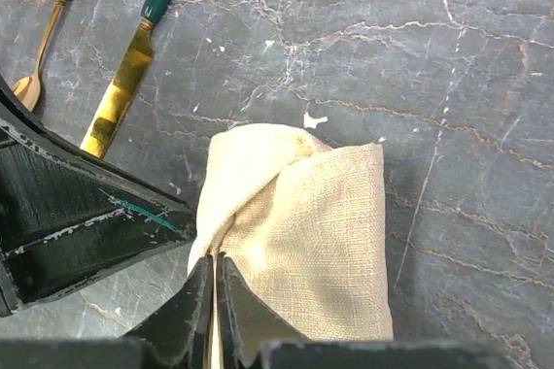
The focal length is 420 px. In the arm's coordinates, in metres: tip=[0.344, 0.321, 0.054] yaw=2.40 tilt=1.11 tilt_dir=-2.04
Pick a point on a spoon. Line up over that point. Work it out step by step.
Spoon: at (35, 76)
Where the gripper would land: (265, 268)
Gap right in the picture ≈ -0.166 m
Gap up in the picture ≈ 0.134 m
Picture right, in the arm's axes = (cos(yaw), sin(yaw)) = (cos(2.40), sin(2.40)) = (-0.737, 0.675)
Picture up, in the arm's axes = (-sin(yaw), cos(yaw)) = (-0.675, -0.737)
Move = gap right * picture right + gap up * picture up = -0.166 * (-0.737, 0.675) + 0.134 * (-0.675, -0.737) = (0.032, -0.211) m
Goal = tip + move = (0.344, 0.321) + (0.032, -0.211) = (0.376, 0.110) m
Length of the move = sqrt(0.032^2 + (-0.211)^2) = 0.213 m
Lined up before the move (within 0.02 m)? 0.213 >= 0.02, so no
